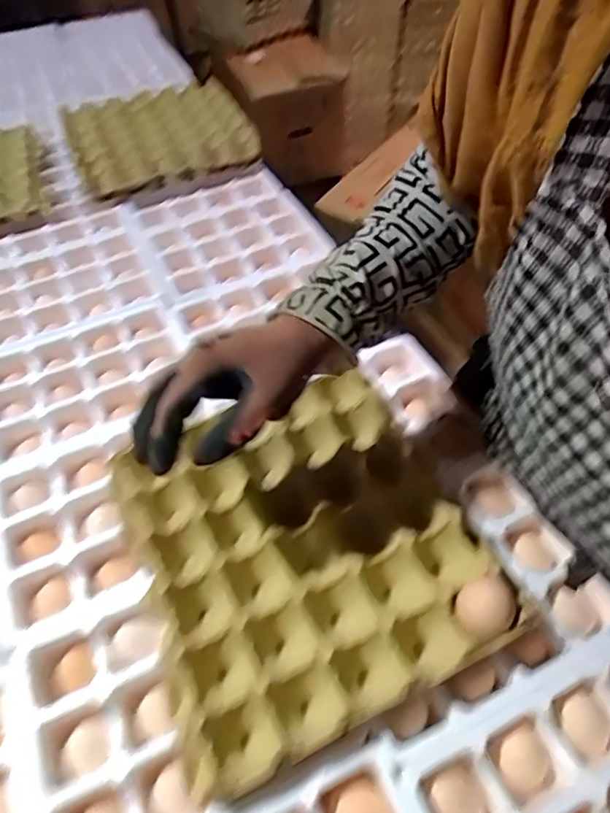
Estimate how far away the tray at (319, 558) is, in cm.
45.2
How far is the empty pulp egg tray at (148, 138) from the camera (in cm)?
91.1
